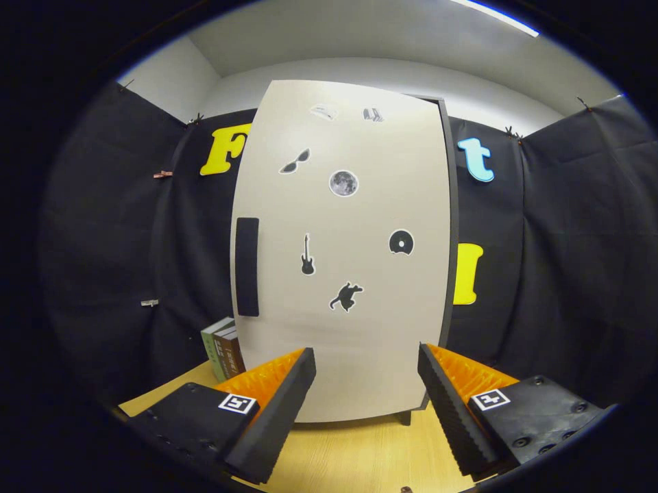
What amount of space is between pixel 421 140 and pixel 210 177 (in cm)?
94.2

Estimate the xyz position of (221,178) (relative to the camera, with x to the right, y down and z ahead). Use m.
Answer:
(-0.507, -0.356, 0.908)

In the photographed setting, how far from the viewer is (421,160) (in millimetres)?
341

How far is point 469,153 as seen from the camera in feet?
2.681

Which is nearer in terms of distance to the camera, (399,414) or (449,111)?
(399,414)

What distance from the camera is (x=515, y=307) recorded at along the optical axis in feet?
2.532

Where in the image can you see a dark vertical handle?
[247,266]

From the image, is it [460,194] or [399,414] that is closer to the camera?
[399,414]

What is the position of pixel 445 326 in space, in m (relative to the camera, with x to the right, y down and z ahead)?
(0.202, 0.164, 0.338)

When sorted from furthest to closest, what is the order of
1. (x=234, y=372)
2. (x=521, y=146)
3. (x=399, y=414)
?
(x=521, y=146), (x=234, y=372), (x=399, y=414)

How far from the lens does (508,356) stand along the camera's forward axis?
2.344 ft

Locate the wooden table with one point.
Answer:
[360,452]

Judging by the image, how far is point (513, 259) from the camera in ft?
2.599

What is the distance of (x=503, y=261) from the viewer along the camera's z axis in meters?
0.800

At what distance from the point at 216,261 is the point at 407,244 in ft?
2.766

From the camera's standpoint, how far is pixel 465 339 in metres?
0.817

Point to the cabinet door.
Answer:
(343, 253)

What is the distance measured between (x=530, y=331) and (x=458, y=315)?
1.334 feet

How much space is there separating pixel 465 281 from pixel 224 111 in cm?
163.0

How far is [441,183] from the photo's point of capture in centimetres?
34.7
